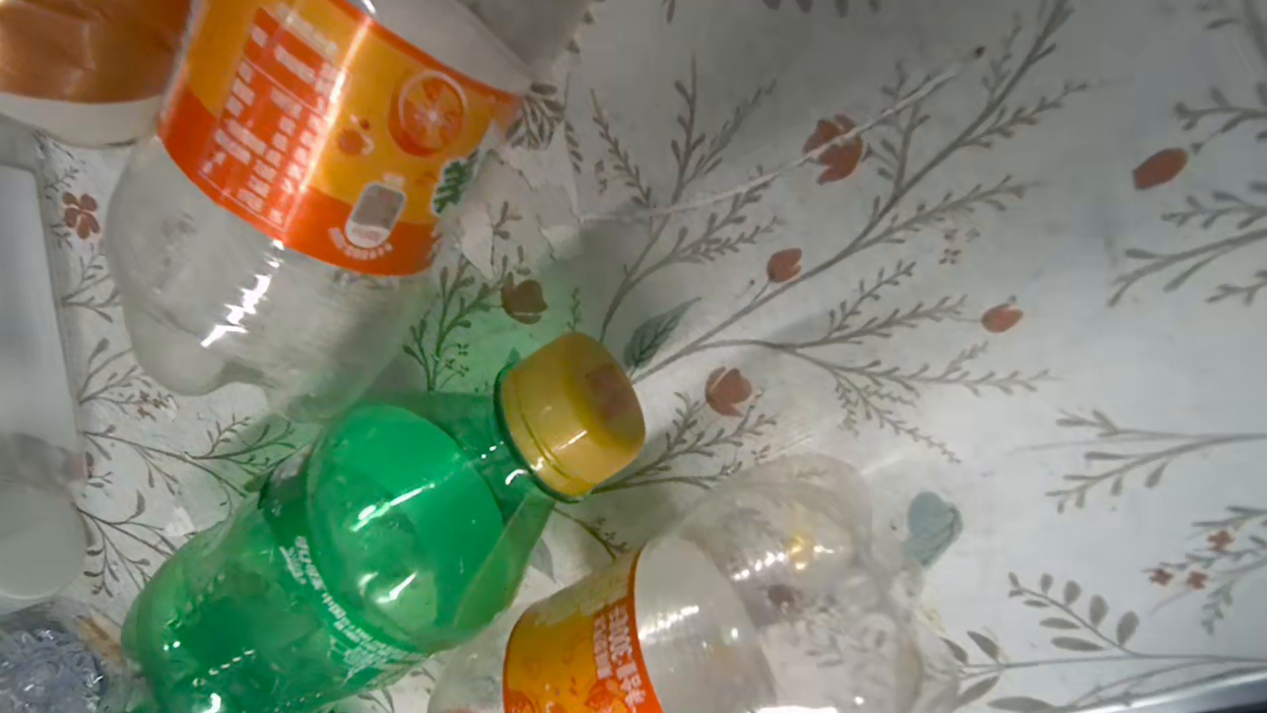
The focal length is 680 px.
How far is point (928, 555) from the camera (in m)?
0.17
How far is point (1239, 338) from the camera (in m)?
0.14
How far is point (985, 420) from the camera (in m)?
0.15
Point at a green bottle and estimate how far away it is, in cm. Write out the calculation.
Position in the image: (375, 553)
Endpoints: (308, 450), (463, 640)
Size in the image = sqrt((463 - 308)^2 + (640 - 450)^2) = 245 px
Physical size ≈ 5.3 cm
Distance from the camera = focal length * physical size / size in the image = 680 * 5.3 / 245 = 14.7 cm
